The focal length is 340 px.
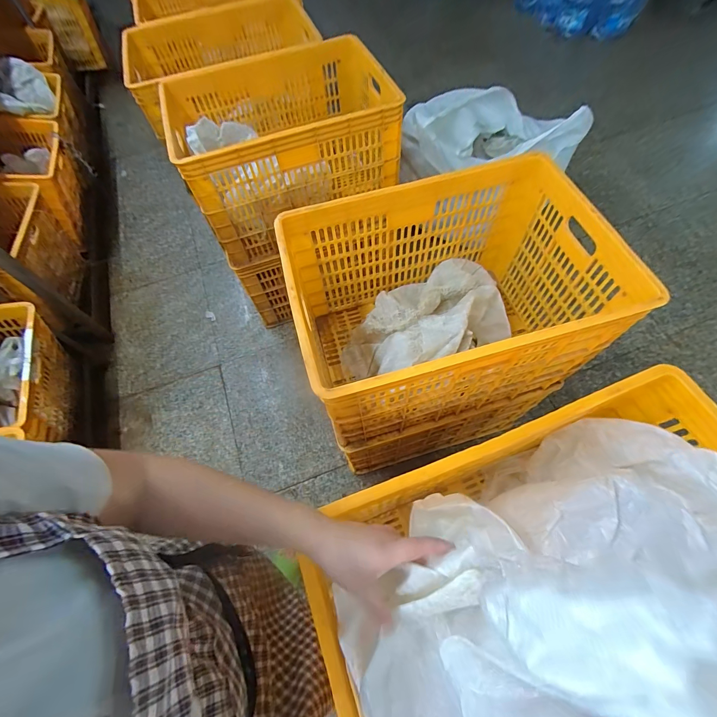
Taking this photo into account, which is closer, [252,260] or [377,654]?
[377,654]

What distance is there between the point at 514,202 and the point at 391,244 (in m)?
0.33

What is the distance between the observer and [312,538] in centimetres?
35.8

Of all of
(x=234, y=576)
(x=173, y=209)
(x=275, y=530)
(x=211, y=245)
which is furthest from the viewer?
(x=173, y=209)

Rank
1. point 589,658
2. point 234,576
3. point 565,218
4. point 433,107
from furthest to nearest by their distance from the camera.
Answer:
point 433,107 > point 565,218 > point 234,576 > point 589,658

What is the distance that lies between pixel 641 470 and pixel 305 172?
1.09 meters

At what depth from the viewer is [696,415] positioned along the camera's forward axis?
537 mm

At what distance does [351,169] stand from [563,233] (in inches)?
26.09

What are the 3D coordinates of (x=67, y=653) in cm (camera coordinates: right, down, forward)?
(-14.4, 14.6, 16.9)

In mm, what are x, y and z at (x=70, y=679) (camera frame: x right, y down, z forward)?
(-139, 155, 166)

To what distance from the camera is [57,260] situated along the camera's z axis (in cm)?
164.7

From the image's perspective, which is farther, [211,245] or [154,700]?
[211,245]

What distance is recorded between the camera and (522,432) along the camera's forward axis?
52.8 centimetres

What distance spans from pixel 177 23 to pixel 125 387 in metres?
1.53

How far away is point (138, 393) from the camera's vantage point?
153.3 centimetres

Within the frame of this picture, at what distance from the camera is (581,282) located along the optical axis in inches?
31.67

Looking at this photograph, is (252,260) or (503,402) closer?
(503,402)

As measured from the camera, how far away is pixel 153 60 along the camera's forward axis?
1.52m

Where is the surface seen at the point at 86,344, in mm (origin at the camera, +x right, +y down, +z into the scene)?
(-1257, -67, 1585)

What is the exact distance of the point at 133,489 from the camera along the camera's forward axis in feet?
1.03

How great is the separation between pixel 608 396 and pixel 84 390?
70.51 inches

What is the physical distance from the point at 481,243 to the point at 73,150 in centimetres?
236.3

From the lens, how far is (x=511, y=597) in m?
0.23
